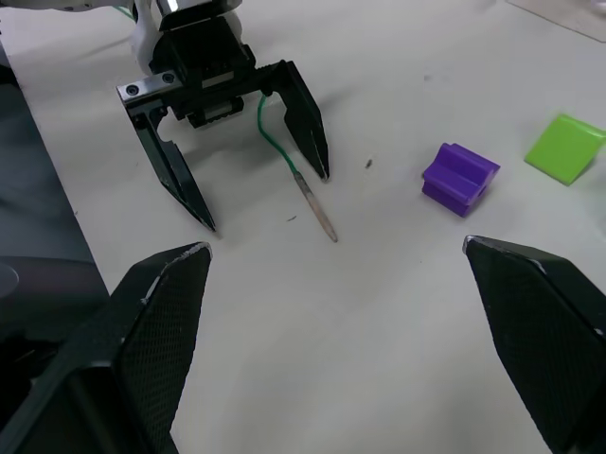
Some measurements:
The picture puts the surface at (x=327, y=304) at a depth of 0.18 m.
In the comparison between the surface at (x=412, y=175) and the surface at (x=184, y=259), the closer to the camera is the surface at (x=184, y=259).
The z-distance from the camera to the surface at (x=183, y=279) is 0.08 m.
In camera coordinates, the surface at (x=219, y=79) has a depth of 0.20 m.
